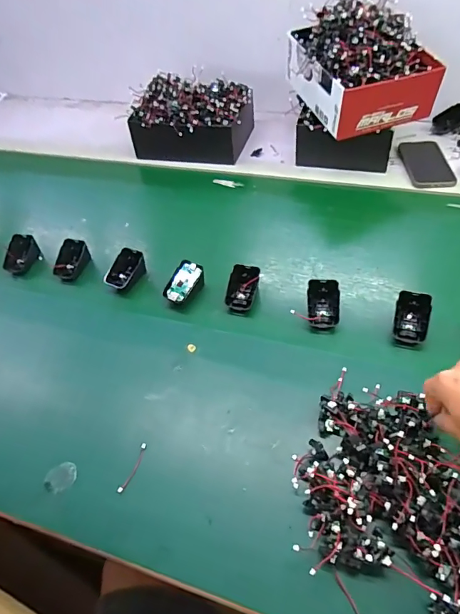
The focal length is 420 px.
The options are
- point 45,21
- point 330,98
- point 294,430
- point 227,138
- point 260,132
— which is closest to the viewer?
point 294,430

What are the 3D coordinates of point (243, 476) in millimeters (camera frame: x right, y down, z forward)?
(15, 188, 467)

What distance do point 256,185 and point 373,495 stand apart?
62.2 cm

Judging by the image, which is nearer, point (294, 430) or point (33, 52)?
point (294, 430)

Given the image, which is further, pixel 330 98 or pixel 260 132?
pixel 260 132

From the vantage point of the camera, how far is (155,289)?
0.666 meters

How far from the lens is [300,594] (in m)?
0.406

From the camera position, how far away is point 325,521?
40.9 cm

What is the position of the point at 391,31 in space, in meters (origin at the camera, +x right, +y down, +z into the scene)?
(0.265, -0.451, 0.692)

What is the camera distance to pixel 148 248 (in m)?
0.772

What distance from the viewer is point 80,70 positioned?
1.528 metres

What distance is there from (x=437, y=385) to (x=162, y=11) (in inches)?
58.10

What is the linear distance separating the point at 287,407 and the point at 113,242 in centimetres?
45.5

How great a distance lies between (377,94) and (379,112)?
1.38 inches

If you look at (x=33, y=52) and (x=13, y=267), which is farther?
(x=33, y=52)

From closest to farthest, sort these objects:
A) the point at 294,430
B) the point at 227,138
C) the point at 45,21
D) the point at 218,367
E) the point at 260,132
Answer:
the point at 294,430, the point at 218,367, the point at 227,138, the point at 260,132, the point at 45,21

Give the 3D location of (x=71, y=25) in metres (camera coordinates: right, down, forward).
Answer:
(-0.530, -0.942, 1.421)

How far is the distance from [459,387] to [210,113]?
697 millimetres

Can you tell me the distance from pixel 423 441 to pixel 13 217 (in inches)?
60.56

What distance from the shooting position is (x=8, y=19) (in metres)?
1.344

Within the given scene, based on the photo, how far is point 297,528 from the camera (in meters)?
0.428

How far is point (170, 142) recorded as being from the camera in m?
0.868

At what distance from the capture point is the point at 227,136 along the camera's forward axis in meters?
0.834
